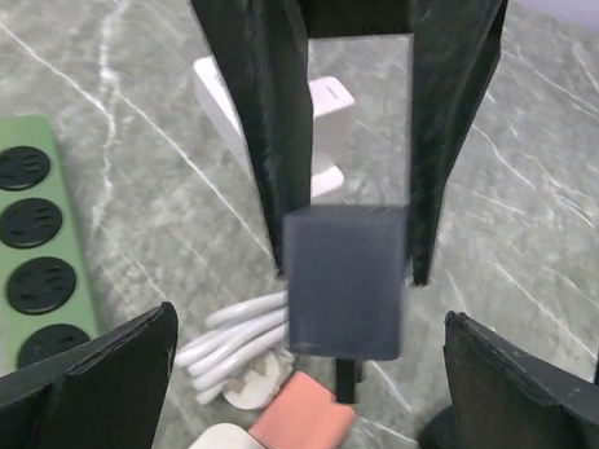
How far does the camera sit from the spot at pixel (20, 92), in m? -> 0.413 meters
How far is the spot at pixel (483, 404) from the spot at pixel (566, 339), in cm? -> 26.9 centimeters
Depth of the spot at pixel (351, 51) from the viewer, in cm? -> 49.3 centimeters
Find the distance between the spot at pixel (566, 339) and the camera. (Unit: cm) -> 33.2 centimeters
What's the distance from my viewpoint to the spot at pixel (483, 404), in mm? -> 108 millimeters
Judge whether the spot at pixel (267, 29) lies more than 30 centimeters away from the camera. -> No
